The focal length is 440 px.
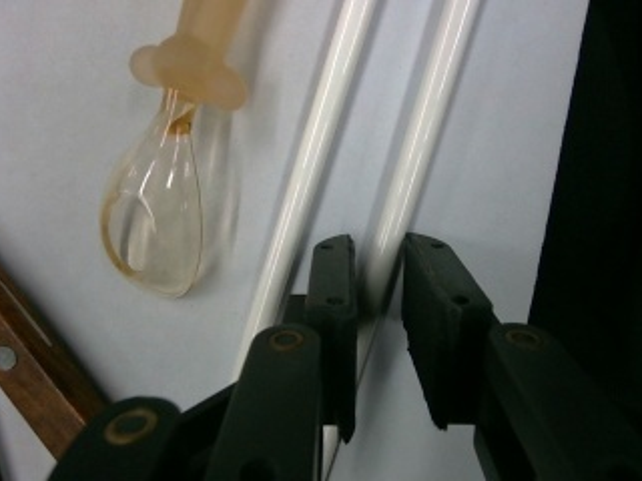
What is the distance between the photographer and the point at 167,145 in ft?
0.363

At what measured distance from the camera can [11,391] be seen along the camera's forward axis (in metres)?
0.110

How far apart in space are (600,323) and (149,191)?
0.199m

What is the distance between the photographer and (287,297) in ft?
0.362

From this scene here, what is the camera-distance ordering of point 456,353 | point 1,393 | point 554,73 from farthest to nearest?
point 1,393, point 554,73, point 456,353

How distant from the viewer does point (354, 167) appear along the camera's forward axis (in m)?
0.107

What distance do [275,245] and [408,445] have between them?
2.45 inches

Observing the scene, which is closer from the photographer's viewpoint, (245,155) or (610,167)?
(245,155)

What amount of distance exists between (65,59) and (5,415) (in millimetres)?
96

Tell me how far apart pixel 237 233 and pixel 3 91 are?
0.070 meters

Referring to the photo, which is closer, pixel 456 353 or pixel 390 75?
pixel 456 353

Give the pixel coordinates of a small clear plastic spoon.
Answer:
(159,201)

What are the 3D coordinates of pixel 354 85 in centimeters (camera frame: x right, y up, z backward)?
(0.8, 3.8, -10.6)

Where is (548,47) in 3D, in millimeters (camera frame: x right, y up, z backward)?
(54, 46, -100)

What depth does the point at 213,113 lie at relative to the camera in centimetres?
10.9

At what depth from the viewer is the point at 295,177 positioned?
0.109m

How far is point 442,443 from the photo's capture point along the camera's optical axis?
111 millimetres

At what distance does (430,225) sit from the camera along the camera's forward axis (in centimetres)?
10.6
